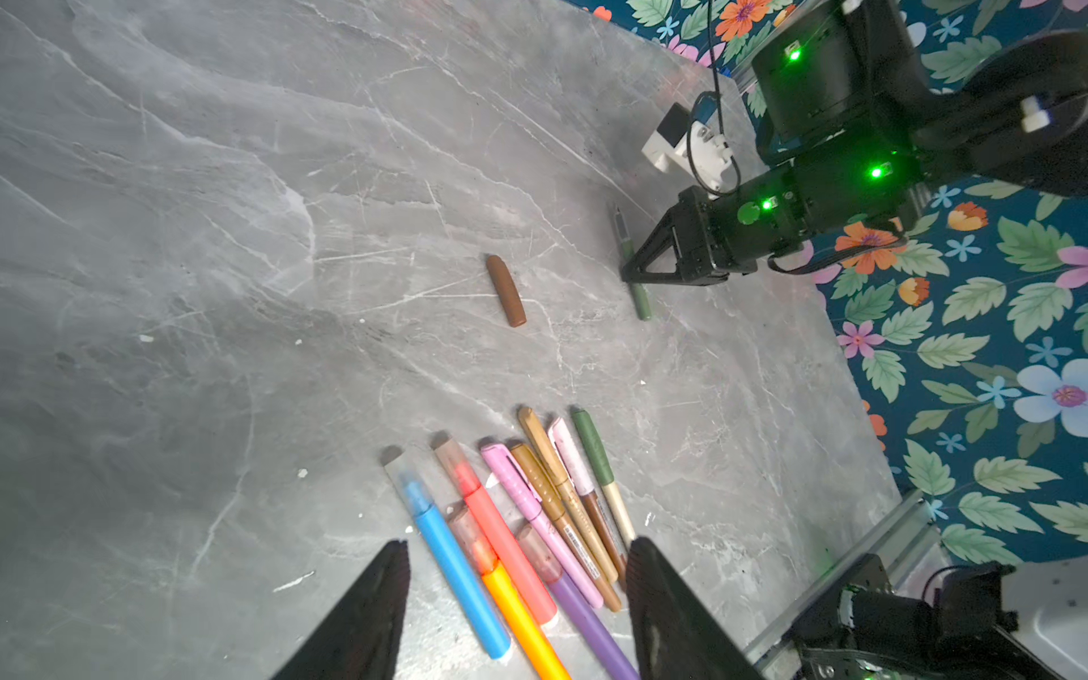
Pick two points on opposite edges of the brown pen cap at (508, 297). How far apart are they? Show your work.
Physical span ≈ 5.9 cm
Endpoints: (492, 255), (520, 325)
Span in pixels = √((520 - 492)² + (325 - 255)²) = 75 px
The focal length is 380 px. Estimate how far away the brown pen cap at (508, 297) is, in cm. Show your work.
Depth = focal length × physical span / span in pixels = 380 × 5.9 / 75 = 29.9 cm
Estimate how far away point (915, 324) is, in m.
0.576
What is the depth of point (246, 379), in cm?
21.9
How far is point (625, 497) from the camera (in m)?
0.322
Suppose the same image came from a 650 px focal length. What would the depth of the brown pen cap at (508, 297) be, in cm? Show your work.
Depth = focal length × physical span / span in pixels = 650 × 5.9 / 75 = 51.1 cm
